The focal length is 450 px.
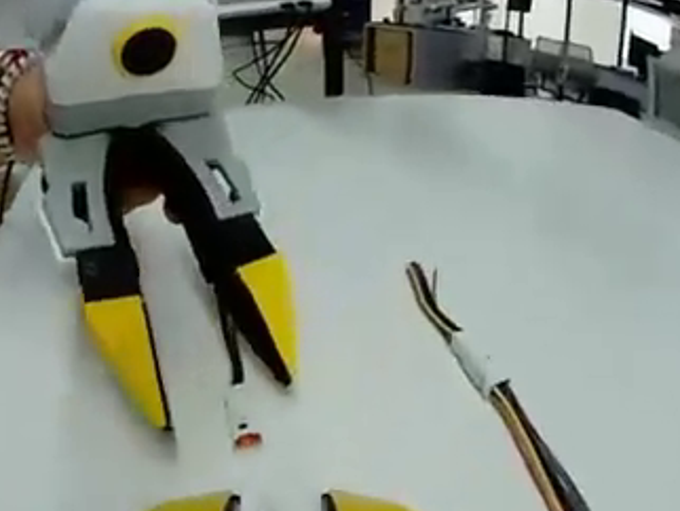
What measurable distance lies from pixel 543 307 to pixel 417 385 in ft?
0.323

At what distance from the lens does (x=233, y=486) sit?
0.132m

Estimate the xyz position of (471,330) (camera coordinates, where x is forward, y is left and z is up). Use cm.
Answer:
(20.8, -6.4, -3.5)

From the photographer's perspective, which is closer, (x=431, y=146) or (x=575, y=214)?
(x=575, y=214)

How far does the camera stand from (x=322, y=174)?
1.222 ft

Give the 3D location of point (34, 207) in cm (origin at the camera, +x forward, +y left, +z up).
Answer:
(32.4, 26.2, 4.9)

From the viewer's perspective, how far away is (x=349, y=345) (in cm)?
19.6

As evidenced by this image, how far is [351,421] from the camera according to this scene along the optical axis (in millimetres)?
160

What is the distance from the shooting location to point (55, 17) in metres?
0.135

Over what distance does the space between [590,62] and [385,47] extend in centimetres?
237.2

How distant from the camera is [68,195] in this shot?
154 mm

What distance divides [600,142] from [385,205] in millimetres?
473

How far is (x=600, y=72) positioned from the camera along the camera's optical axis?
392.2cm

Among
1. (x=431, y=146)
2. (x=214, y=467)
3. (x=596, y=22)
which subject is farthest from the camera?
(x=596, y=22)

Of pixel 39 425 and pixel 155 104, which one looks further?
pixel 155 104

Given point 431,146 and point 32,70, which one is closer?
point 32,70

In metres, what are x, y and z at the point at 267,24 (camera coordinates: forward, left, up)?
(0.577, 0.092, 0.334)

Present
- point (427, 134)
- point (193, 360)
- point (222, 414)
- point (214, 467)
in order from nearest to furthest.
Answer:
point (214, 467) < point (222, 414) < point (193, 360) < point (427, 134)

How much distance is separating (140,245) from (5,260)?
10.6 centimetres

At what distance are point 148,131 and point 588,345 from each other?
23.5cm

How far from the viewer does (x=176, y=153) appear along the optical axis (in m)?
0.183

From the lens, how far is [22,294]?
0.216 meters

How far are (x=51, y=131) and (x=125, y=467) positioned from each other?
145 mm
